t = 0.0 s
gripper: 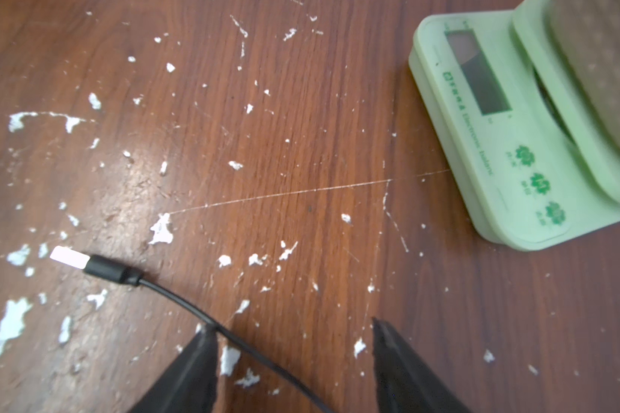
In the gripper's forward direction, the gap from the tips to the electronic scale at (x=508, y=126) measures 74 mm.
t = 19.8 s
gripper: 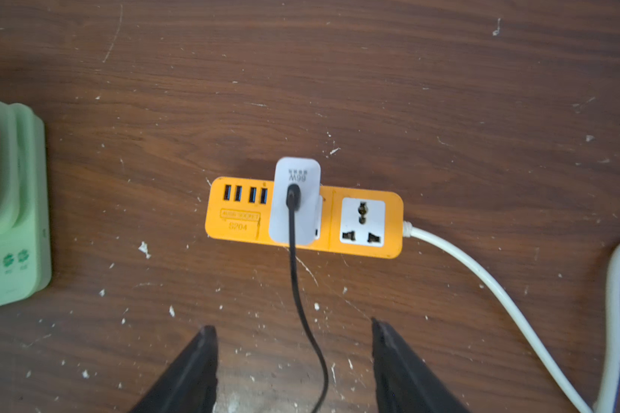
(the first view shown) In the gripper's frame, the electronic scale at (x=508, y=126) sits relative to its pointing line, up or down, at 59 mm up.
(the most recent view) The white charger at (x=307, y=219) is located 70 mm from the end effector's fingertips.
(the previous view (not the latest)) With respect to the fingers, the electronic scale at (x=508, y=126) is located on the right.
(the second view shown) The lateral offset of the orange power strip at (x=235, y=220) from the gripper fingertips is 45 mm to the left.
